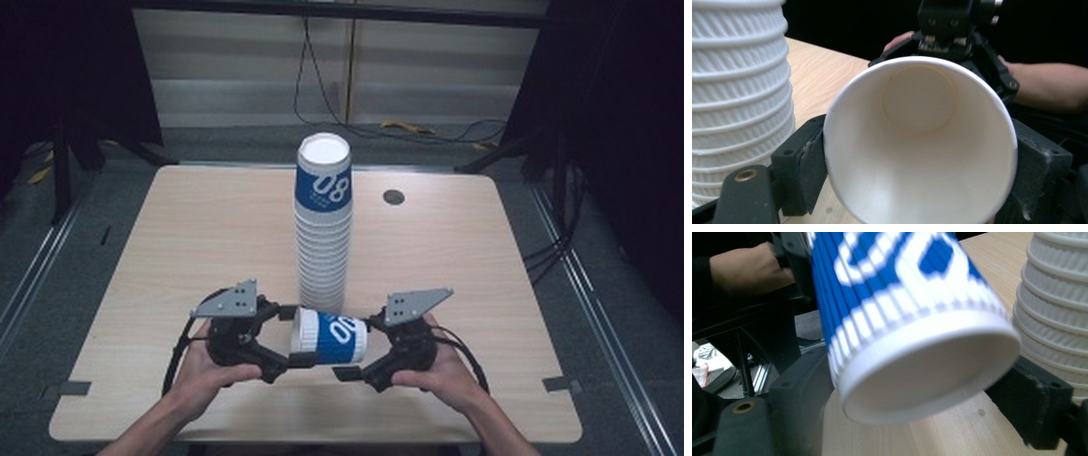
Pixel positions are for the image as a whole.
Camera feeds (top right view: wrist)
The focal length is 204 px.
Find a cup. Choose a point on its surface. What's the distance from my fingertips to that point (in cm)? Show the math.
Where the fingertips would meet: pixel (907, 125), depth ≈ 11.4 cm
Cup: pixel (921, 154), depth ≈ 11.9 cm
Ahead = object depth - fingertip depth = 11.9 - 11.4 = 0.5 cm
Right of the fingertips ≈ 0.9 cm
Down from the fingertips ≈ 1.7 cm
Distance = √(ahead² + right² + down²) = √(0.5² + 0.9² + 1.7²) = 2.0 cm
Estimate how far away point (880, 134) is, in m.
0.12
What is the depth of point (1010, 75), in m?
0.16
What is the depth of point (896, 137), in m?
0.13
